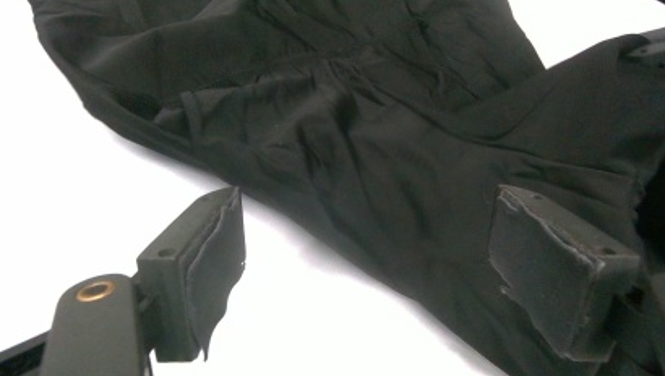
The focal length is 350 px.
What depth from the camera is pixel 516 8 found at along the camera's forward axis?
0.316m

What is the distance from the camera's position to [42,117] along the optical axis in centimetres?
16.6

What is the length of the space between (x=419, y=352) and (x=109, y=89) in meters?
0.172

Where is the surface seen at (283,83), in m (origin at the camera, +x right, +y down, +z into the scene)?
(-0.026, -0.055, 0.185)

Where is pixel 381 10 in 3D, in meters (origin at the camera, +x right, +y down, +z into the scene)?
(0.035, -0.127, 0.249)

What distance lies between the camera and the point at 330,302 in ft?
0.470

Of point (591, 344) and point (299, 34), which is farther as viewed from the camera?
point (299, 34)

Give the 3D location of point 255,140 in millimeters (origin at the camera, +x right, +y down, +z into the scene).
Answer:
(-35, -22, 162)

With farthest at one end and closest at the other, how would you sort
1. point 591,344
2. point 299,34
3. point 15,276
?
point 299,34
point 15,276
point 591,344

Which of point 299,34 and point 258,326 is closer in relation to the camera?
point 258,326

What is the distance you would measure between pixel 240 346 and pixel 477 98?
0.196 metres

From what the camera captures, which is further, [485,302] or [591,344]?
[485,302]

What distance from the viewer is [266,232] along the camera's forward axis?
0.154 m

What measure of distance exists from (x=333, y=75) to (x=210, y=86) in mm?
69

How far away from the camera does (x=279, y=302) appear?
0.140 metres

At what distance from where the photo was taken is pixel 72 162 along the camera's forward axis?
0.156 meters

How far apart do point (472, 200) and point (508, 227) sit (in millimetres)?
95

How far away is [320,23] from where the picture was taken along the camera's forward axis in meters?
0.222

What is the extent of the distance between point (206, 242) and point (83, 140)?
133 mm

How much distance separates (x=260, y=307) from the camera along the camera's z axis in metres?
0.137

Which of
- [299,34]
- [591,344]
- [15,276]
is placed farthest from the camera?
[299,34]

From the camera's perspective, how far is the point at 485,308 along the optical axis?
0.443ft

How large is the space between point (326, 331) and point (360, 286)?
2.4cm
